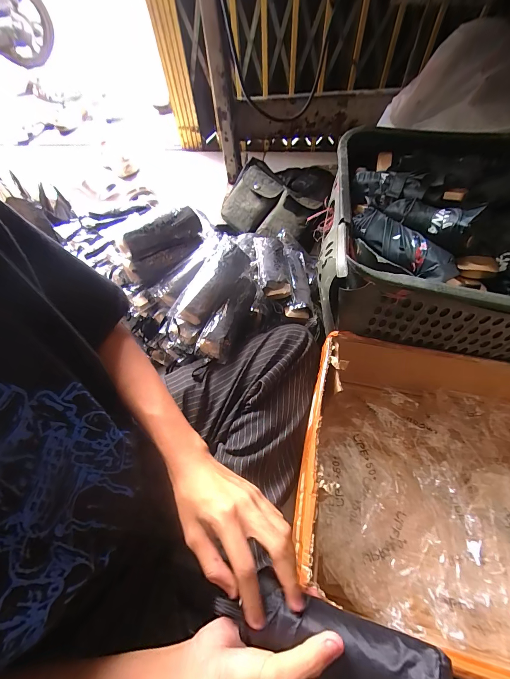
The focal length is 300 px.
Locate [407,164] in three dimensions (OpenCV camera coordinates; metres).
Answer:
(0.281, -0.324, 0.563)

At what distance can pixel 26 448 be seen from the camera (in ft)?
0.734

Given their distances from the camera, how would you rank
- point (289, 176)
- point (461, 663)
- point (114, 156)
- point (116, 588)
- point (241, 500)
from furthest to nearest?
1. point (114, 156)
2. point (289, 176)
3. point (116, 588)
4. point (461, 663)
5. point (241, 500)

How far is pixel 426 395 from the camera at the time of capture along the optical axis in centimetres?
63.1

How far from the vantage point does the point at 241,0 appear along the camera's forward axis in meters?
0.771

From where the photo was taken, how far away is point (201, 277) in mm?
561

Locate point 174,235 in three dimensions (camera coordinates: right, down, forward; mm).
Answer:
(-156, -202, 579)

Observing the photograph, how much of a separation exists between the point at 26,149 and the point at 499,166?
165.6cm

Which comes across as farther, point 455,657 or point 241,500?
point 455,657

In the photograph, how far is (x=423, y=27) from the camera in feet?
2.735

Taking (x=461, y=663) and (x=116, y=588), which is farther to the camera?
(x=116, y=588)

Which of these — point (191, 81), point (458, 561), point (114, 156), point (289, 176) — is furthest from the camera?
point (114, 156)

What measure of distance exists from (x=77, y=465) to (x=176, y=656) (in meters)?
0.179

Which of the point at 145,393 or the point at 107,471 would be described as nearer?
the point at 107,471

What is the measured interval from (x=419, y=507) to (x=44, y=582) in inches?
21.69

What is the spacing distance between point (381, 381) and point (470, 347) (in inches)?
7.55

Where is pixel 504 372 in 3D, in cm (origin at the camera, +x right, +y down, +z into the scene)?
(38.9, 5.2, 47.8)

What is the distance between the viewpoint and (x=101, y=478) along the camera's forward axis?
0.961ft

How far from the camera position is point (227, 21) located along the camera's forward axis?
571 millimetres

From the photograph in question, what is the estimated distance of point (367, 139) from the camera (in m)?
0.553

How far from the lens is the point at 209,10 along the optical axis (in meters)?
0.614

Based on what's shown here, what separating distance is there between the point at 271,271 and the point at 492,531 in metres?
0.562

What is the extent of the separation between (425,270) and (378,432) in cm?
33.8
